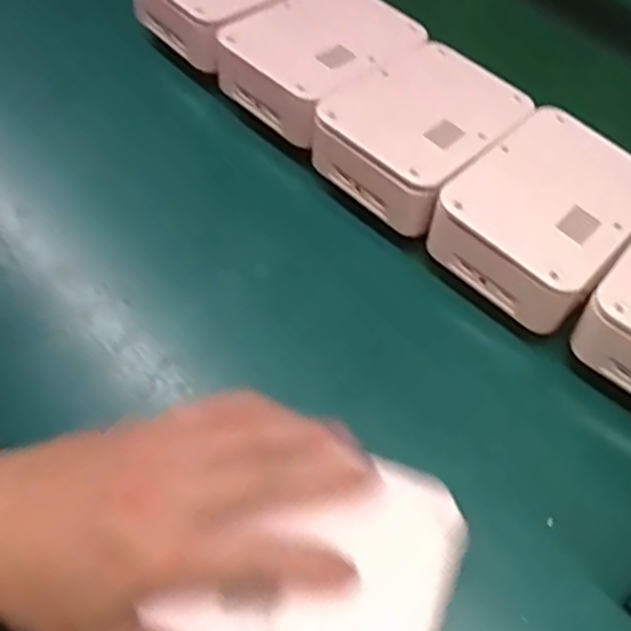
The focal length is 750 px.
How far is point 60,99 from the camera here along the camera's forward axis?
0.79 m

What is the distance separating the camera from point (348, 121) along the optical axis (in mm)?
462

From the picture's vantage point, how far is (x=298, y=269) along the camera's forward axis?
0.54 meters

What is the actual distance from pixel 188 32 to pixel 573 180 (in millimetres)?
289

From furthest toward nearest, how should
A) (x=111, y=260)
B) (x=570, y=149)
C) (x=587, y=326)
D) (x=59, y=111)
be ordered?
1. (x=111, y=260)
2. (x=59, y=111)
3. (x=570, y=149)
4. (x=587, y=326)

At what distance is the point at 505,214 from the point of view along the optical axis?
421mm

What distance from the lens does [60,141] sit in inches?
32.59

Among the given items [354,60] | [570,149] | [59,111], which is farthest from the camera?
[59,111]

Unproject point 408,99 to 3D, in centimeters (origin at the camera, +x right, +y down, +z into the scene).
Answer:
(6.0, -13.9, 47.1)

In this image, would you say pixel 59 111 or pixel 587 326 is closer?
pixel 587 326

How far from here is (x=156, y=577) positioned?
321mm

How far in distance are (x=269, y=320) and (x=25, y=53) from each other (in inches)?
15.04

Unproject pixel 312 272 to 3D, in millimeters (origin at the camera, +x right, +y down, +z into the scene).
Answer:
(-2, -31, 538)

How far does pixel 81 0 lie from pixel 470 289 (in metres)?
0.51

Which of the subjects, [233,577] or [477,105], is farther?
[477,105]

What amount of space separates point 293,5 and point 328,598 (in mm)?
397

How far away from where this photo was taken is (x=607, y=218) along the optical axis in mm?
422

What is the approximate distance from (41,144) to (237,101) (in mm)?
375

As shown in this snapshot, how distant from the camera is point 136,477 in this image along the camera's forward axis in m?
0.33

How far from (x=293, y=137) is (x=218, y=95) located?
0.315 feet

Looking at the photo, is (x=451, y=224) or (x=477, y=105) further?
(x=477, y=105)

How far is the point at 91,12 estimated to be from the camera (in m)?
0.74

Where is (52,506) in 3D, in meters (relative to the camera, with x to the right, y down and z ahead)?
(-0.104, 0.076, 0.320)
